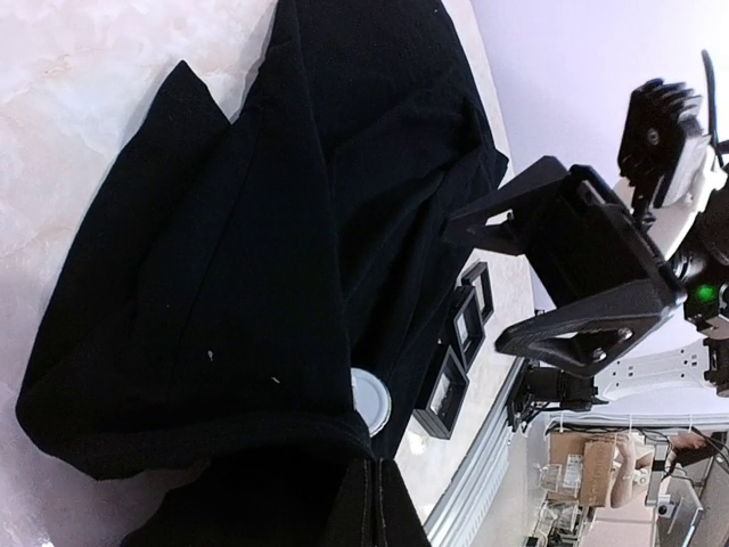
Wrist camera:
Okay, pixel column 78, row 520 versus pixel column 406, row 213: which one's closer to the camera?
pixel column 78, row 520
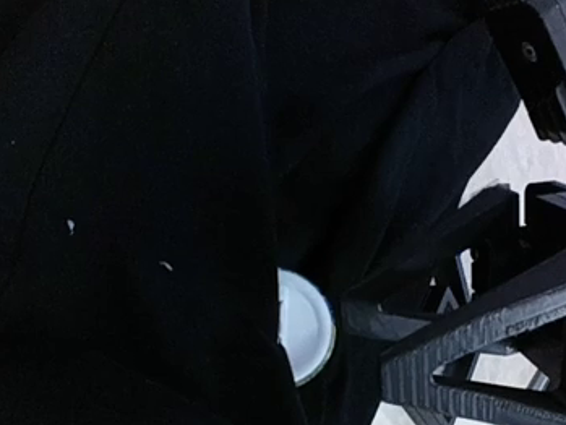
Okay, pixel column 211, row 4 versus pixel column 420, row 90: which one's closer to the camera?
pixel column 211, row 4
